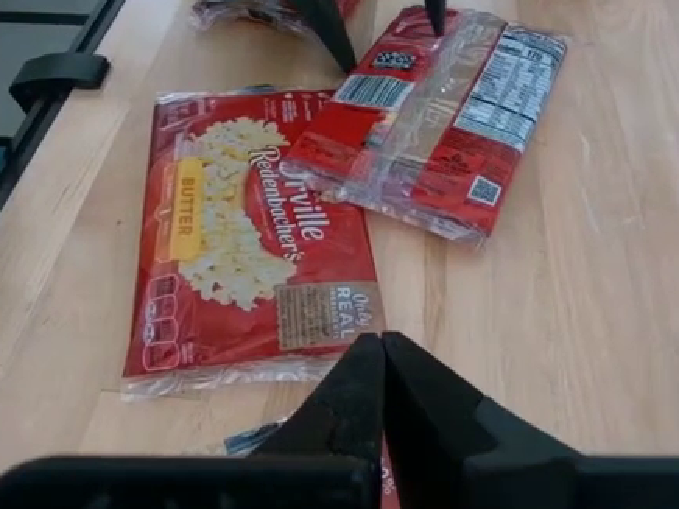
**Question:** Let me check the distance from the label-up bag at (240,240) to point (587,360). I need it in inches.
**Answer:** Around 6.0in, point to point.

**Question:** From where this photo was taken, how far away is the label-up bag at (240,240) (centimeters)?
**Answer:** It's about 22.3cm away.

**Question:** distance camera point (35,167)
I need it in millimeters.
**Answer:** Point (35,167) sits about 274mm away.

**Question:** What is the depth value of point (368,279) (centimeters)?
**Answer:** 21.6cm from the camera.

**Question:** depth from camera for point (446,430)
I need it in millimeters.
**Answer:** 64mm from the camera.

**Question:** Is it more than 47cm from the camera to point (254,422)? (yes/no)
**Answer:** No.

